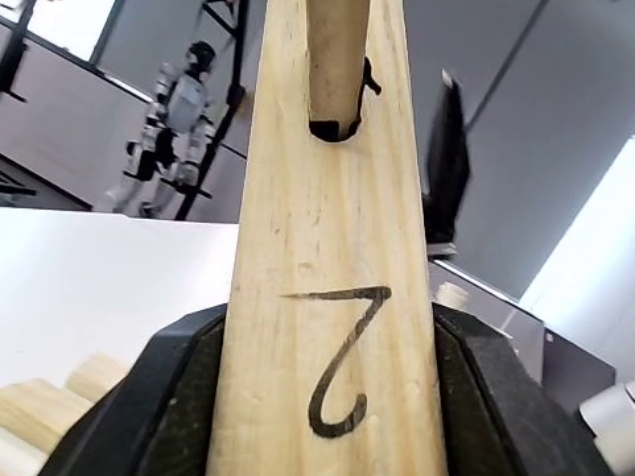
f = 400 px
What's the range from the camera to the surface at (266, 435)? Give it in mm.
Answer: 67 mm
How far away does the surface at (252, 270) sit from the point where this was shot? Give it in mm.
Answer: 85 mm
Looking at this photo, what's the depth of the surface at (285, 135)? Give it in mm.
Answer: 101 mm
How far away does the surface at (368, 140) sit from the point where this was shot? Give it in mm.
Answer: 100 mm
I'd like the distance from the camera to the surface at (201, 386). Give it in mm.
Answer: 68 mm
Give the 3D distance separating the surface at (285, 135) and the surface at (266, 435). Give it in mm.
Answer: 68 mm
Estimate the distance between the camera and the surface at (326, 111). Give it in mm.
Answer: 99 mm
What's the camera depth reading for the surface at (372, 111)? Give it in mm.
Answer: 104 mm
